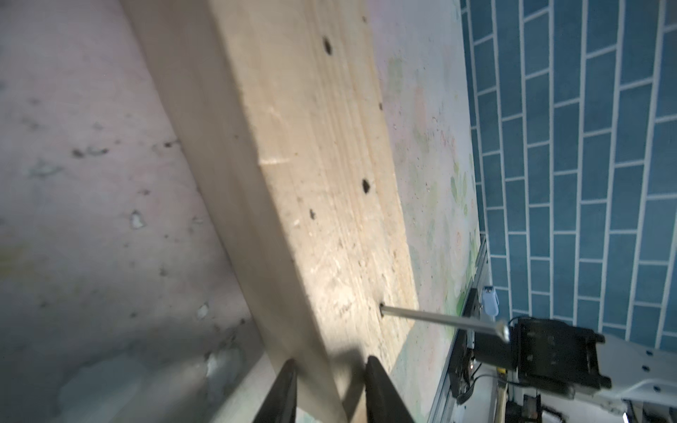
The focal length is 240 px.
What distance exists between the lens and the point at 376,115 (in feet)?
0.361

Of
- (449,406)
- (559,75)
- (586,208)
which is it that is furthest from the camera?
(586,208)

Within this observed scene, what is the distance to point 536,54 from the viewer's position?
0.450 metres

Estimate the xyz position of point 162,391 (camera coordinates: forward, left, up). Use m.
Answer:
(0.077, 0.055, -0.050)

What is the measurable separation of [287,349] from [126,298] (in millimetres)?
55

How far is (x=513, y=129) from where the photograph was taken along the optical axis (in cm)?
51.2

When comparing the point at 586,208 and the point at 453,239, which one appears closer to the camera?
the point at 453,239

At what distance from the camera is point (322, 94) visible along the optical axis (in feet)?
0.267

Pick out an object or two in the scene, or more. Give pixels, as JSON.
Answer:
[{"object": "nail", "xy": [439, 320]}]

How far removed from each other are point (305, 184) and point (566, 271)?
0.738 meters

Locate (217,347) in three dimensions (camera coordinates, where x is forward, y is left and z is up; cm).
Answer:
(9.0, 4.3, -4.3)

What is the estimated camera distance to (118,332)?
0.069 m

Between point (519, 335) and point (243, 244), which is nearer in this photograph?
point (243, 244)

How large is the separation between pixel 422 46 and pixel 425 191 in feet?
0.527

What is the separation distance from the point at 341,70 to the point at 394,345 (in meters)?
0.116

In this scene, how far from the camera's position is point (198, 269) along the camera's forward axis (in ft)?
0.281

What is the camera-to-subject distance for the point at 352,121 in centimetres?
9.5

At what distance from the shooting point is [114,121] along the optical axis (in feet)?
0.227
